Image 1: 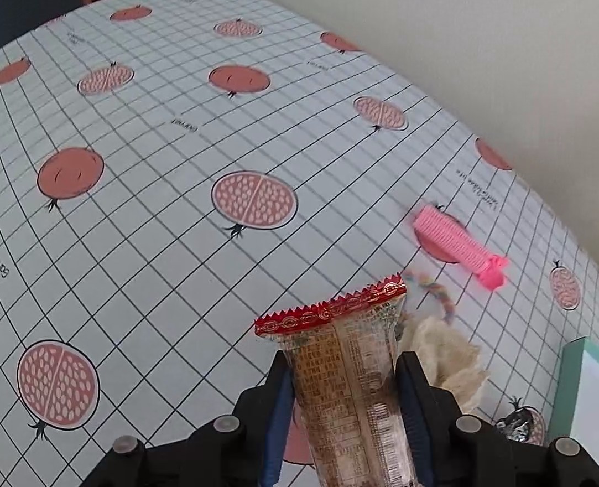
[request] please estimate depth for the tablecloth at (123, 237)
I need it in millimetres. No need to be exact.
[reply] 238
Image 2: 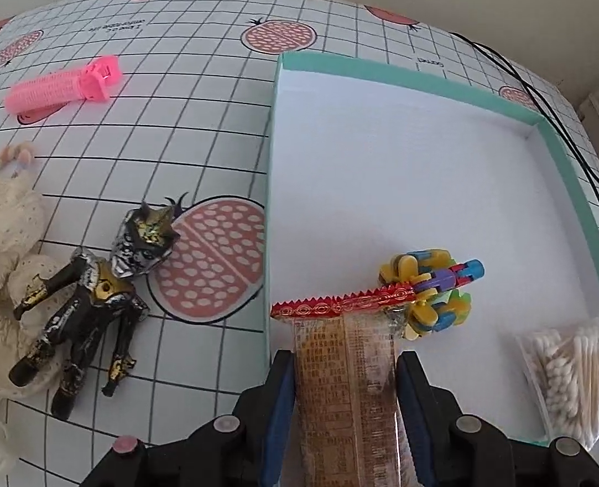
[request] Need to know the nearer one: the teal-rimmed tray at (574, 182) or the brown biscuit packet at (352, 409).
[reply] brown biscuit packet
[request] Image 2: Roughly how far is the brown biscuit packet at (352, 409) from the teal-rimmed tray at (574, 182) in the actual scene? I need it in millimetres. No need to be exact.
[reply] 249
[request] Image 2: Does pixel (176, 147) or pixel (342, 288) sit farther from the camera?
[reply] pixel (176, 147)
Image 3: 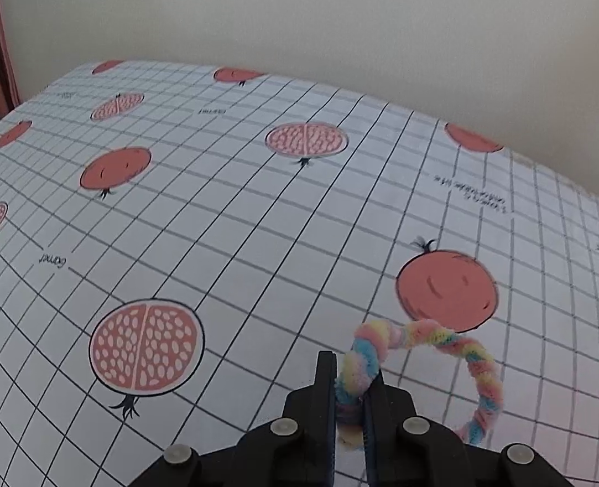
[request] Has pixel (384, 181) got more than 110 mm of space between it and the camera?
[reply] Yes
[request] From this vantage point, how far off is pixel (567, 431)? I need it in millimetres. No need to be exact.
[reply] 128
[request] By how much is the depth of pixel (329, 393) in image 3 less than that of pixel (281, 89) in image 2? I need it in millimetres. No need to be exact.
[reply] 125
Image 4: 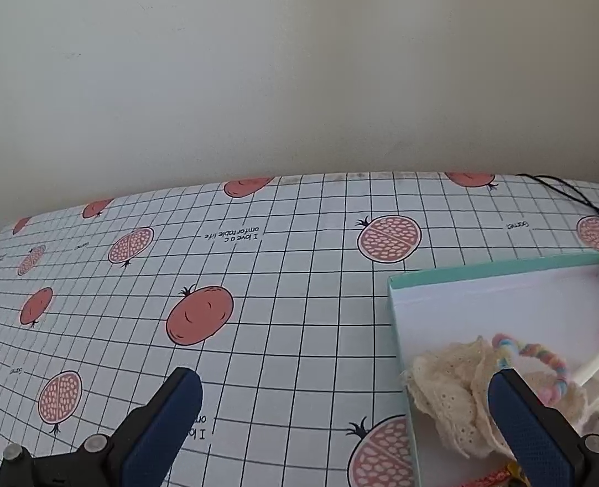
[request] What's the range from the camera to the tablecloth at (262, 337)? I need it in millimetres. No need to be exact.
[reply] 275
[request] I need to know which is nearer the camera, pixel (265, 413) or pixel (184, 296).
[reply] pixel (265, 413)
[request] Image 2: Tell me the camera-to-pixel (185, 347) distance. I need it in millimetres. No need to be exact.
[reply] 141
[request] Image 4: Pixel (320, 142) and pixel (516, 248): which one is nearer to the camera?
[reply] pixel (516, 248)
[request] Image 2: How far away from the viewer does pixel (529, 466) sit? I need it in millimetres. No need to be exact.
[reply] 53
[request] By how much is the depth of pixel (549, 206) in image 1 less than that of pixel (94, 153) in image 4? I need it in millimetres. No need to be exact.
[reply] 88
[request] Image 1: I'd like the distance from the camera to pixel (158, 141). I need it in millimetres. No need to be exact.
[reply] 291
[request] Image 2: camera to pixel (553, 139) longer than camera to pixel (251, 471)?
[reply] Yes
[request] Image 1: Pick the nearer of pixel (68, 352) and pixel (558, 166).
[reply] pixel (68, 352)
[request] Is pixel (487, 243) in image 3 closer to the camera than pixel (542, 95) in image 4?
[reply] Yes
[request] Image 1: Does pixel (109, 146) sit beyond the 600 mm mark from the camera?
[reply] No
